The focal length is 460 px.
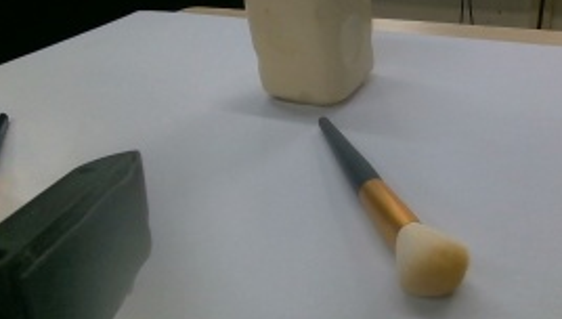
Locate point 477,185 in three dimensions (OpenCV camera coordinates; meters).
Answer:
(0.114, 0.015, 0.256)

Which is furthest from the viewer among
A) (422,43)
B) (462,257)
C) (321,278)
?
(422,43)

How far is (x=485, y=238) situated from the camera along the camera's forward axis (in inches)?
8.74

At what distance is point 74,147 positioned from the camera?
1.235 ft

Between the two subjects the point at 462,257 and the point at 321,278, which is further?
the point at 321,278

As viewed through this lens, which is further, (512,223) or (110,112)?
(110,112)

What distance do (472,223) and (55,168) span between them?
29.3 cm

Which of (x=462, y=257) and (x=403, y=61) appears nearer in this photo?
(x=462, y=257)

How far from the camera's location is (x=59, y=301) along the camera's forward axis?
68mm

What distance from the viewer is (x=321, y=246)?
23.8cm

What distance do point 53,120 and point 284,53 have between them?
0.225 meters

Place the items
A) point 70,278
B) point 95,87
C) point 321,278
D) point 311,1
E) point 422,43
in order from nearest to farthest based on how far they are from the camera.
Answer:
point 70,278 < point 321,278 < point 311,1 < point 422,43 < point 95,87

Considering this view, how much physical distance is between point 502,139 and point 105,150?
0.951ft

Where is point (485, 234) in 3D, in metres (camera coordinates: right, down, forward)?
(0.104, 0.038, 0.225)

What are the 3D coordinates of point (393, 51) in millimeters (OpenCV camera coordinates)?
(112, -108, 441)

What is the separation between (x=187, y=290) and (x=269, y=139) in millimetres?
138

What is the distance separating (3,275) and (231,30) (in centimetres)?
54.5

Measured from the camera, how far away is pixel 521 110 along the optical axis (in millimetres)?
313

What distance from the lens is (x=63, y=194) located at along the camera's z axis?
3.03 inches

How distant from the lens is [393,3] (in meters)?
1.565

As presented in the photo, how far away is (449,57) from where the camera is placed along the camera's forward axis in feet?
1.339

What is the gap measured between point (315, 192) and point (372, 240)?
5.4cm

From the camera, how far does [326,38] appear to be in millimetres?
327
